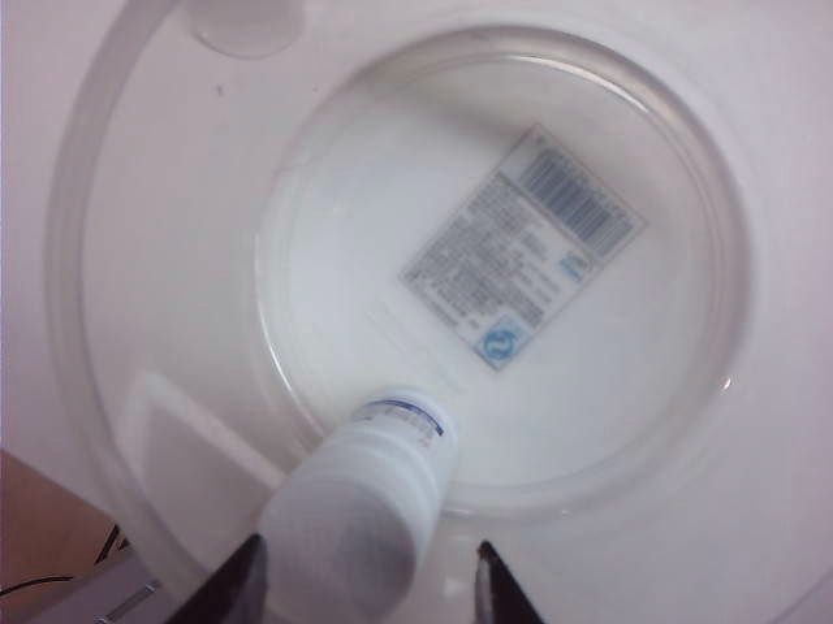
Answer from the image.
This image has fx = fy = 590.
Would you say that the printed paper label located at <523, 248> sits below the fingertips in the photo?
no
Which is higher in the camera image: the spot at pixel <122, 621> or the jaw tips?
the jaw tips
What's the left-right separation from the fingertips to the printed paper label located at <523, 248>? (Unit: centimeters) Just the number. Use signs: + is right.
3.6
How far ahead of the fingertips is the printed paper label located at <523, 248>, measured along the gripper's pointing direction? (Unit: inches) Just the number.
3.7
